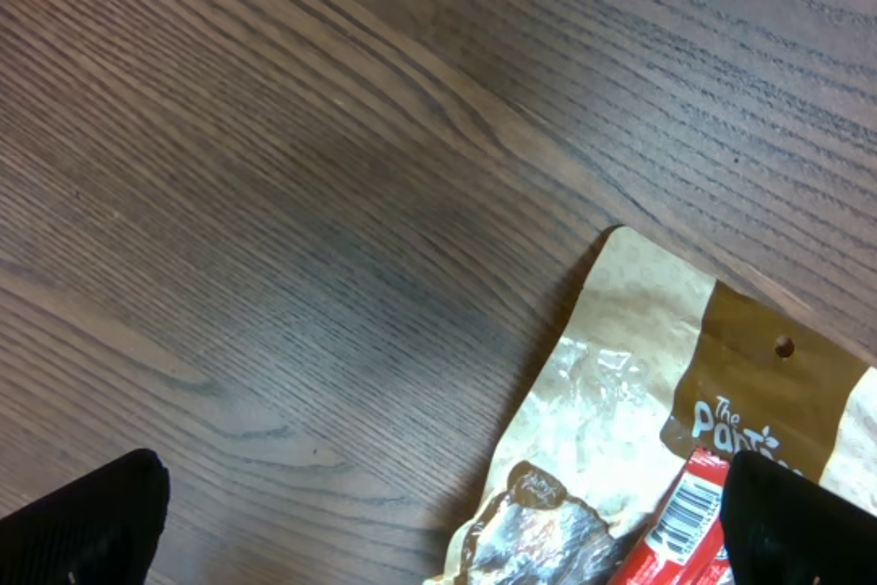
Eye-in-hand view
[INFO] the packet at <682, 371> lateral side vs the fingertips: Right
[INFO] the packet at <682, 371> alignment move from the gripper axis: 88 millimeters to the right; 34 millimeters down
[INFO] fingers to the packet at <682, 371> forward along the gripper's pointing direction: 85 millimeters
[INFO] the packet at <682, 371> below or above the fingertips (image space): Above
